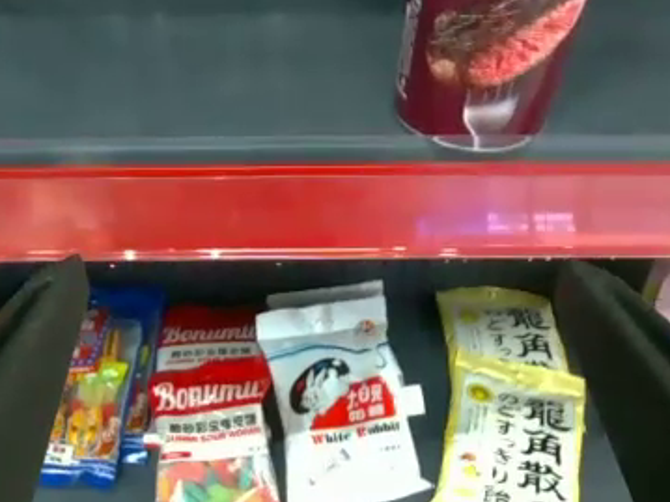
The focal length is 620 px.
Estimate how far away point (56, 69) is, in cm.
31.5
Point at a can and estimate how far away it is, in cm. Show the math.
Position in the image: (491, 10)
Endpoints: (404, 40), (563, 61)
Span in pixels = √((563 − 404)² + (61 − 40)²) = 160 px
Physical span ≈ 6.0 cm
Distance = focal length × physical span / span in pixels = 620 × 6.0 / 160 = 23.2 cm
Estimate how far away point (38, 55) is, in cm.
32.8
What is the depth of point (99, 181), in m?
0.252
